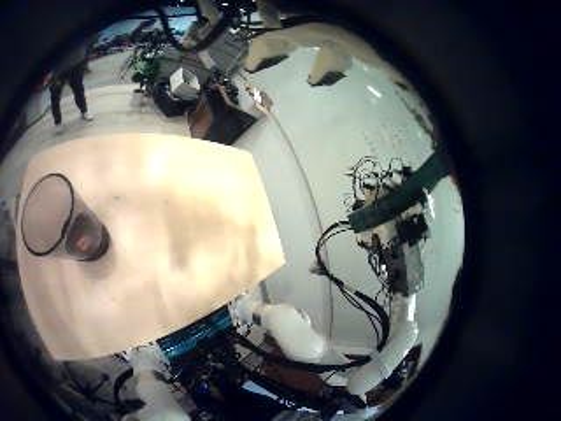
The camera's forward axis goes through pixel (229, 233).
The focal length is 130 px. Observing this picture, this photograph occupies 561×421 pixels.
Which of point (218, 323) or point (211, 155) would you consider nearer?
point (218, 323)

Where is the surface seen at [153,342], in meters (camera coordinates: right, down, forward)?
(-0.253, 0.370, 0.318)

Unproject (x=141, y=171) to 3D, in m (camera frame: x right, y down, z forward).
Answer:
(-0.306, -0.219, 0.378)

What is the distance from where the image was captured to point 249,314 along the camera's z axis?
47.2 centimetres

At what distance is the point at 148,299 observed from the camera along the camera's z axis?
0.328m

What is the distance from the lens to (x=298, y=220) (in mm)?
1067

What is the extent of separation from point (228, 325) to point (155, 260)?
43.1cm

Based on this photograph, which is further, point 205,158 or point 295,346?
point 205,158

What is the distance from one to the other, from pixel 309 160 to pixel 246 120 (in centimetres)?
80.3

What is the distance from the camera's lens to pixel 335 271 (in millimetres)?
866

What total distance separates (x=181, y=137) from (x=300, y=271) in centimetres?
135.6

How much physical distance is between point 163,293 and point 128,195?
0.330m

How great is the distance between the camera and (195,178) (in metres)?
0.509

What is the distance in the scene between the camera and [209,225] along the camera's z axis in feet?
1.667

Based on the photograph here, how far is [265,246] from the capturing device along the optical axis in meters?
0.691

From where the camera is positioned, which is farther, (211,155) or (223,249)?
(211,155)

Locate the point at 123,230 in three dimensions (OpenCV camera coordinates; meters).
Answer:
(-0.311, -0.008, 0.324)

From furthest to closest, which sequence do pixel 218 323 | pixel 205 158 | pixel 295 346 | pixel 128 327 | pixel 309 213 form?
pixel 309 213
pixel 205 158
pixel 218 323
pixel 128 327
pixel 295 346

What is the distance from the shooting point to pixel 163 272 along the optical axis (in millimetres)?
375

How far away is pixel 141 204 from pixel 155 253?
0.164 metres

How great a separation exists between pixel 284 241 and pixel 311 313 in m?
0.812

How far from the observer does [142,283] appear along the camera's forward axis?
330 mm

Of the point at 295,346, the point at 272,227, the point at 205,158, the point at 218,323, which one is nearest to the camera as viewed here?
the point at 295,346
